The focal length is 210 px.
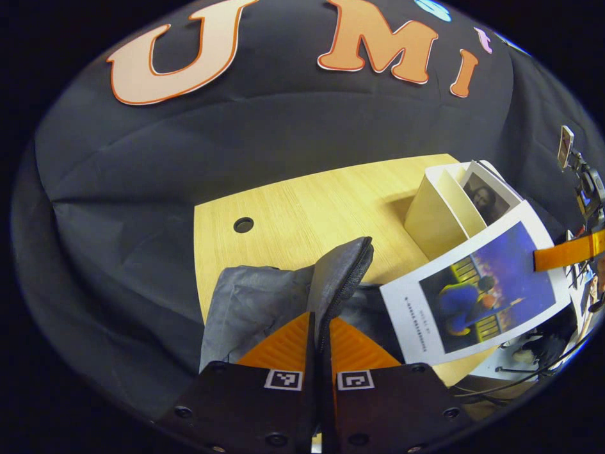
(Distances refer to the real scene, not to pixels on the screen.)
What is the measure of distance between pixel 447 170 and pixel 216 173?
60.2 centimetres

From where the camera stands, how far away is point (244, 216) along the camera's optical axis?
554 mm

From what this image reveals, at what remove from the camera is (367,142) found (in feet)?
1.971

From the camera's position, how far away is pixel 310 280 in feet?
1.294

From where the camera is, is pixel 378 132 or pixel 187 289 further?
pixel 187 289

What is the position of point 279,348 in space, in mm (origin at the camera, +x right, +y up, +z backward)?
(-13, -72, -91)

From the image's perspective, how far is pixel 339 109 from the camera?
0.459 m

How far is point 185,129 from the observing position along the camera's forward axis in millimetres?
371

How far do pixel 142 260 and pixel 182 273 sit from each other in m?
0.179

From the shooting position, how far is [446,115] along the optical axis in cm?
51.8

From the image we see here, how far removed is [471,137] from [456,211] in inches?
27.32

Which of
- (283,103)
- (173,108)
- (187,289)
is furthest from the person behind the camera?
(187,289)

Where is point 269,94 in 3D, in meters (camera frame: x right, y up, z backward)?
(-0.079, 0.340, -0.368)

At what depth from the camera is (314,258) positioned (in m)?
0.458

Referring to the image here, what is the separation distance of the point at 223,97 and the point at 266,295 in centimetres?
48.2

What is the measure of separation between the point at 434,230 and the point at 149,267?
2.878 ft

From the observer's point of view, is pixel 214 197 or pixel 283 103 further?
pixel 214 197

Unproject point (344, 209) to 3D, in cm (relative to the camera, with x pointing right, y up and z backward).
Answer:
(11.6, 5.5, -56.1)

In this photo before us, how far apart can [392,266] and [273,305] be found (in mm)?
284

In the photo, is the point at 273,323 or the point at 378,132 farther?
the point at 378,132

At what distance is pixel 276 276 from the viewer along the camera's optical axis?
398mm

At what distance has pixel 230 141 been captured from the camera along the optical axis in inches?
17.69

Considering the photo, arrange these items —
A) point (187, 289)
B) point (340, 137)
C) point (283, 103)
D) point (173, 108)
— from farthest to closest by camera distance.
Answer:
point (187, 289)
point (340, 137)
point (283, 103)
point (173, 108)
